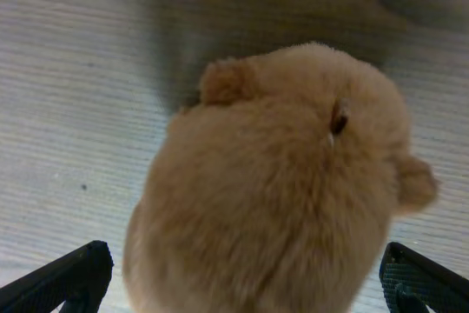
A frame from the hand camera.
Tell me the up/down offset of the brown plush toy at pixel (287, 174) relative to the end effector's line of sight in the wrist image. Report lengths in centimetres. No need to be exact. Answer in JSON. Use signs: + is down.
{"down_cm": -4}
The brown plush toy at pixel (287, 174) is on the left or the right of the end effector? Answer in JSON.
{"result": "right"}
